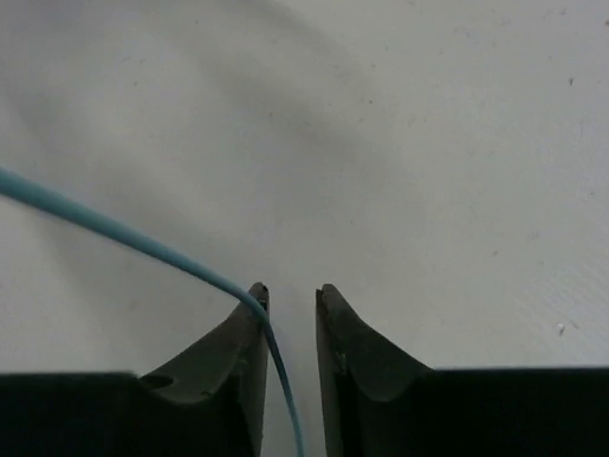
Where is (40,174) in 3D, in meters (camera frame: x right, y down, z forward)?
(-0.154, -0.031, 0.265)

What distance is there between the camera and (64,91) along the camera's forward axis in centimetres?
29.3

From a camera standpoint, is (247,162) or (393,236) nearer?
(393,236)

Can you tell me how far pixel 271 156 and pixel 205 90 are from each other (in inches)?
2.64

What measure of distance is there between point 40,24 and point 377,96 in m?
0.255

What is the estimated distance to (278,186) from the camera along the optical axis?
0.236 metres

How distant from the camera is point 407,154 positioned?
0.761ft

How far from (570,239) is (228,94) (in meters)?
0.192

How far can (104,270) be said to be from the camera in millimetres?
229

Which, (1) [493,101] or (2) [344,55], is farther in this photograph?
(2) [344,55]

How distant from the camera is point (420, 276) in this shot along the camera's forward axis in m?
0.204

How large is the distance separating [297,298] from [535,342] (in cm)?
9.8

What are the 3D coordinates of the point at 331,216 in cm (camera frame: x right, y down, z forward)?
(1.2, -0.6, 22.4)

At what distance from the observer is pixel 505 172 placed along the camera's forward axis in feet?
0.720

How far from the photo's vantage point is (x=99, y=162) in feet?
0.858

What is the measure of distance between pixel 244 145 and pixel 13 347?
0.151 m

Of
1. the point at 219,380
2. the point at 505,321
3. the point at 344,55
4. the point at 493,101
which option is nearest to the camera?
the point at 219,380

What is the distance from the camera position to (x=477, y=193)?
21.7 centimetres

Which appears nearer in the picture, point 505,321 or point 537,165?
point 505,321

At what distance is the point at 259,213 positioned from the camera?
0.230 m

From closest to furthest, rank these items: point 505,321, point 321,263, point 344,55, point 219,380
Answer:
point 219,380
point 505,321
point 321,263
point 344,55

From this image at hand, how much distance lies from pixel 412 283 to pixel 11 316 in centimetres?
19.5

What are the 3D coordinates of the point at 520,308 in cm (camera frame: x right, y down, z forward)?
(8.8, 3.3, 19.1)
